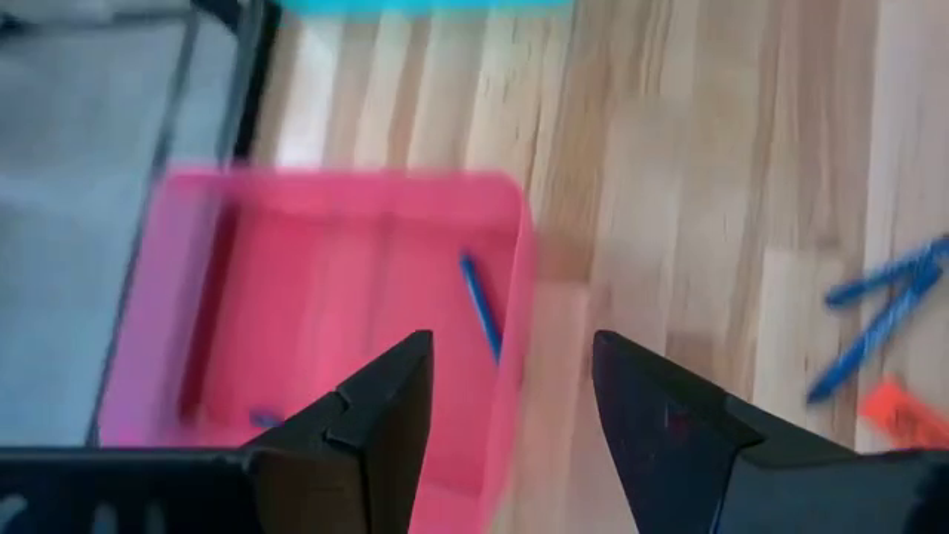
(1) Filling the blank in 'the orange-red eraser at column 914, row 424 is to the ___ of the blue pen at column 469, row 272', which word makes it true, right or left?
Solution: right
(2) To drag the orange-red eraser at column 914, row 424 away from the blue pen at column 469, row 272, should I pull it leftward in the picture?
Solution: no
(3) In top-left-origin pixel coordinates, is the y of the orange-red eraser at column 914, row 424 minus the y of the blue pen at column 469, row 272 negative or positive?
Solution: positive
